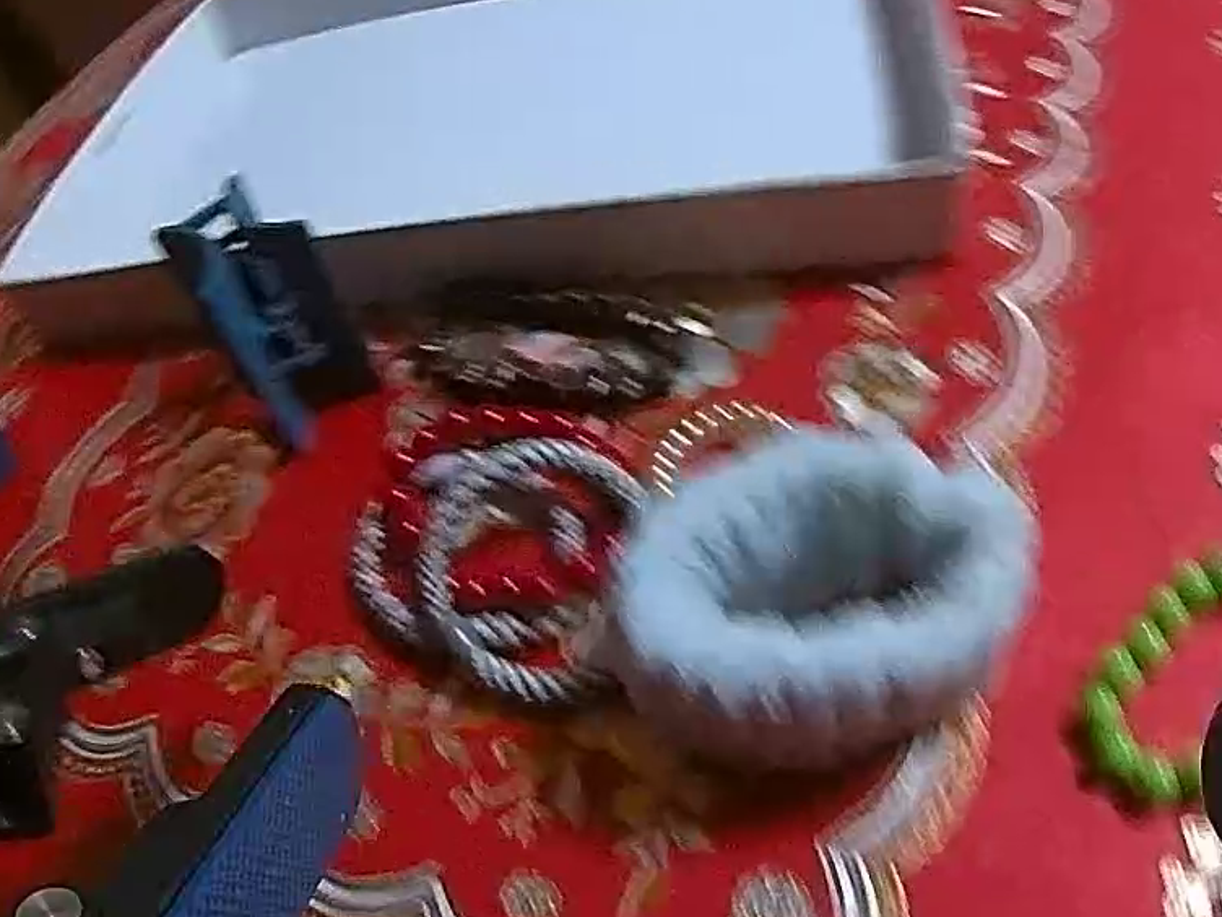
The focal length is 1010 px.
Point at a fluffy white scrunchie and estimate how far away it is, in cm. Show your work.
Location: (816, 595)
Edge pixels: (614, 590), (1020, 612)
Size in pixels = √((1020 - 614)² + (612 - 590)²) = 407 px
Physical size ≈ 7.1 cm
Depth = focal length × physical size / size in pixels = 1010 × 7.1 / 407 = 17.6 cm
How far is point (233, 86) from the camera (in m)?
0.412
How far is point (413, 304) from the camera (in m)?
0.295
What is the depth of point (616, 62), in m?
0.371
